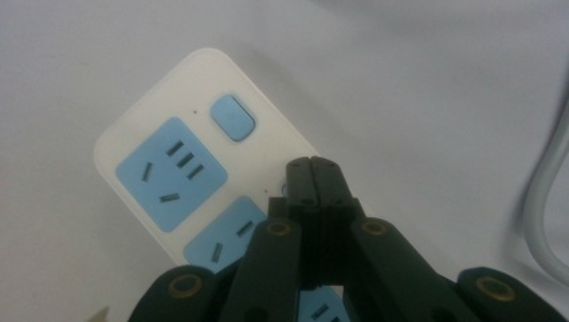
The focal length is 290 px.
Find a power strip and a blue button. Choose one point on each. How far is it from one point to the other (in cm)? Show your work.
Power strip: at (195, 153), depth ≈ 11.5 cm
Blue button: at (234, 120), depth ≈ 11.4 cm
Offset in the image plane ≈ 2.0 cm
Depth offset = 11.5 - 11.4 = 0.1 cm
Straight-line distance = √(offset in the image plane² + depth offset²) = √(2.0² + 0.1²) = 2.0 cm
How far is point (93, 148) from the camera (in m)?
0.147
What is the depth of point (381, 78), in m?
0.144
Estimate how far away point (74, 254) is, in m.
0.144
